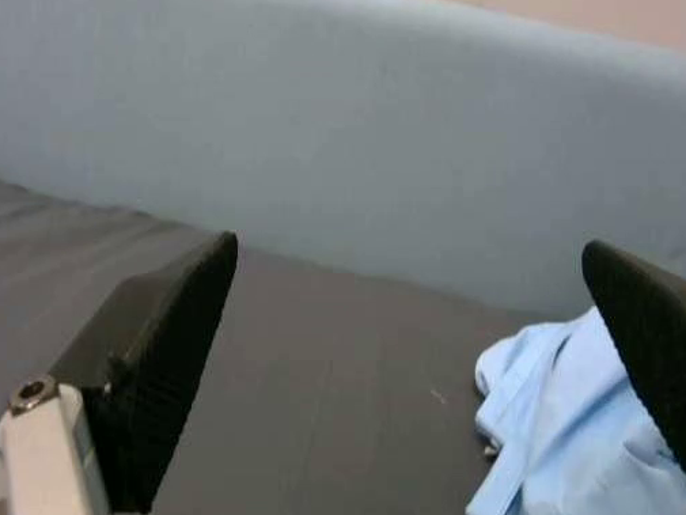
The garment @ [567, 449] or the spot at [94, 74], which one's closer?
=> garment @ [567, 449]
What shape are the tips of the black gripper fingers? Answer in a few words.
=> Tapered with rounded ends
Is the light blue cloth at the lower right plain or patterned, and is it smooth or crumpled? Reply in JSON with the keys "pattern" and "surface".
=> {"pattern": "plain", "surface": "crumpled"}
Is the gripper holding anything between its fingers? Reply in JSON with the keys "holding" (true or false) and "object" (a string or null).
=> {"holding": false, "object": null}
